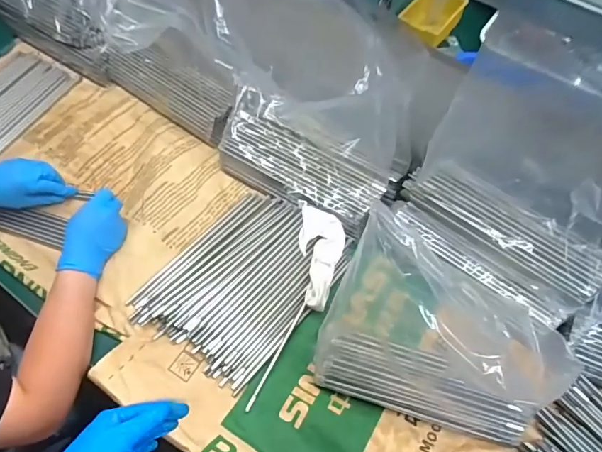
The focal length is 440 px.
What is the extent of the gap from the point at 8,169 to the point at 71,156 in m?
0.13

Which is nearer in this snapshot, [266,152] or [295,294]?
[295,294]

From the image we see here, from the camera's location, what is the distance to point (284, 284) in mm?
665

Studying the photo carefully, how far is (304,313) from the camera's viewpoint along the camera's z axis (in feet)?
2.17

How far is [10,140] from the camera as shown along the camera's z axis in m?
0.85

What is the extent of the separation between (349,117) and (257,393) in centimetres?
43.4

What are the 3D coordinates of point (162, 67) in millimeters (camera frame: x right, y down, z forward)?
(-255, -286, 840)

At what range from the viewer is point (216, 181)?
0.81m

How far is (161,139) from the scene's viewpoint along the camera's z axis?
851mm

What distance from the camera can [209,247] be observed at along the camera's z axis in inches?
28.78

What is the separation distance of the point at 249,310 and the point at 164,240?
20.0cm

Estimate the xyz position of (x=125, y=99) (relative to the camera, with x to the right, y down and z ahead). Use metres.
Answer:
(-0.355, -0.249, 0.915)

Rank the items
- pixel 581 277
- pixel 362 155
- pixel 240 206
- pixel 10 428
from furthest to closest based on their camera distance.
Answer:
pixel 240 206 → pixel 362 155 → pixel 581 277 → pixel 10 428

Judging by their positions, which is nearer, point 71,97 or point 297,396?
point 297,396

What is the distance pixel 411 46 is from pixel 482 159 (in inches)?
7.01

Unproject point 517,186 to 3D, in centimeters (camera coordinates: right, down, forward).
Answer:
(29.0, -4.9, 60.4)

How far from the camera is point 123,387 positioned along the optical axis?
581 mm

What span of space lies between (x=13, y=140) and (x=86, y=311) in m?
0.42

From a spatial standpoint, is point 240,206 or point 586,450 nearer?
point 586,450

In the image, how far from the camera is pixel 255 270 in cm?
67.4

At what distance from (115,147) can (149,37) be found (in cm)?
23.5

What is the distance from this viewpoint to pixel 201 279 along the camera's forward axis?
0.68 m

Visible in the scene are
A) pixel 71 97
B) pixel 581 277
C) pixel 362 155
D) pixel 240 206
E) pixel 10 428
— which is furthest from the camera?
pixel 71 97
